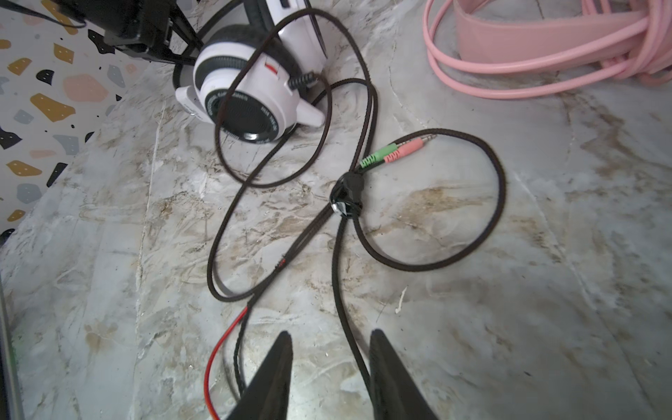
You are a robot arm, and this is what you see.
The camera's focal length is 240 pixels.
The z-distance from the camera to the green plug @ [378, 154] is 20.5 cm.
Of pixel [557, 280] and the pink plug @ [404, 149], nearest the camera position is pixel [557, 280].
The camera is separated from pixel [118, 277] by 27.8 cm.
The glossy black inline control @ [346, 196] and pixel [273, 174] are 9.6 cm apart.
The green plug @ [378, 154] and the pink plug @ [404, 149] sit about 2.2 cm from each other.
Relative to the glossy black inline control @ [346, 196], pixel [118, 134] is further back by 21.8 cm.
